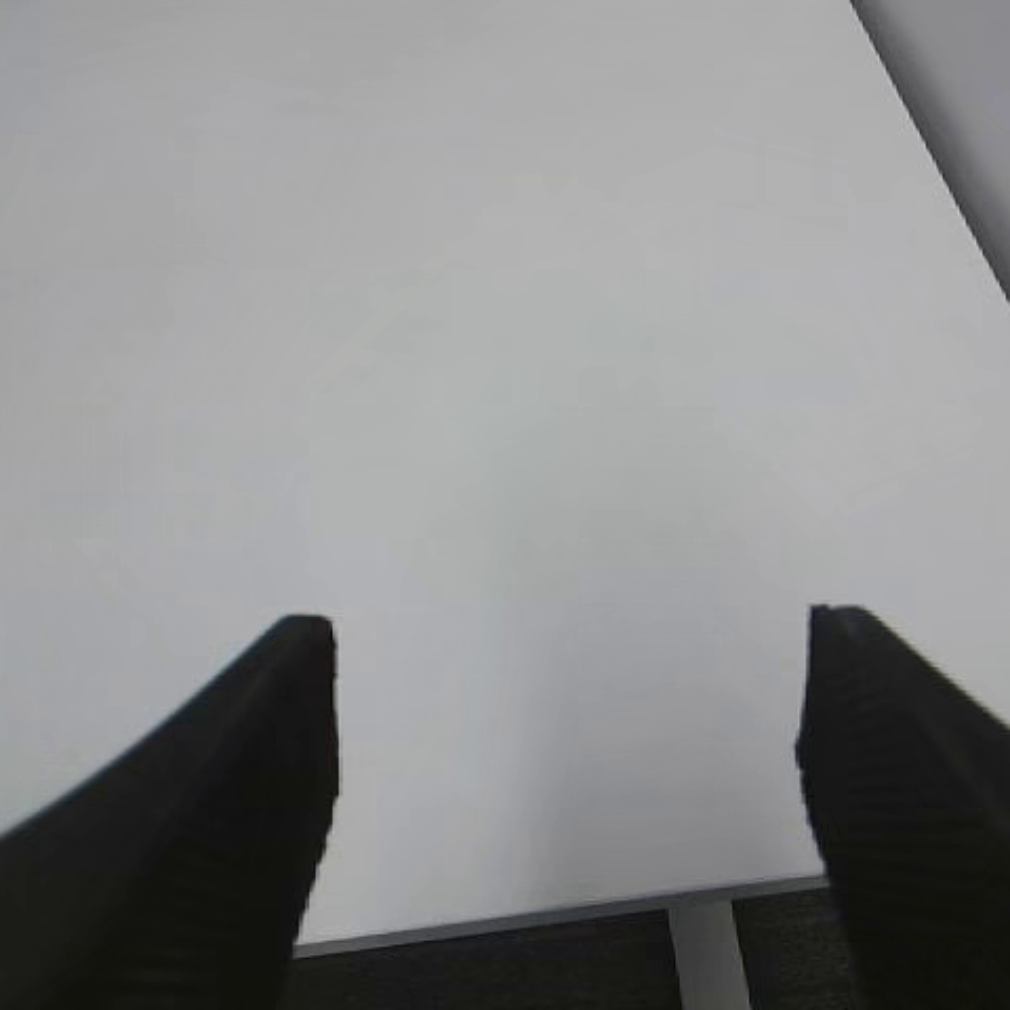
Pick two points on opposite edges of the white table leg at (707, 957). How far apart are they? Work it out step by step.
Physical size: about 5.9 cm
Edge pixels: (677, 962), (739, 952)
Size in pixels = sqrt((739 - 677)^2 + (962 - 952)^2) = 63 px
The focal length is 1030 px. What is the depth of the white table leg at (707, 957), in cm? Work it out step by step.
Depth = focal length * physical size / size in pixels = 1030 * 5.9 / 63 = 96.5 cm
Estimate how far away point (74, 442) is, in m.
0.43
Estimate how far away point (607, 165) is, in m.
0.53
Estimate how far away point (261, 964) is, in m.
0.10
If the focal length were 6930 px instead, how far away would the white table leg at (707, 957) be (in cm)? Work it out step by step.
Depth = focal length * physical size / size in pixels = 6930 * 5.9 / 63 = 649.0 cm
